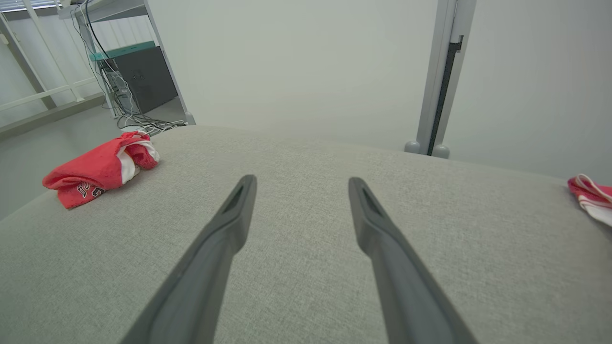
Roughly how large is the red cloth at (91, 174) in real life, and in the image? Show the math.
Actual size ~ 15.8 cm
Edge pixels: (57, 192), (151, 144)
Size in pixels = sqrt((151 - 57)**2 + (192 - 144)**2) = 106 px
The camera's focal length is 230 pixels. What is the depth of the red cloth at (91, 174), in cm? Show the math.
Depth = focal length * actual size / size in pixels = 230 * 15.8 / 106 = 34.3 cm
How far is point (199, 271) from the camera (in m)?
0.06
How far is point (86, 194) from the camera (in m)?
0.35
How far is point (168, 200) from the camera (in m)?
0.33
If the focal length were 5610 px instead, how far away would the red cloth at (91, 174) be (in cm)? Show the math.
Depth = focal length * actual size / size in pixels = 5610 * 15.8 / 106 = 836.2 cm
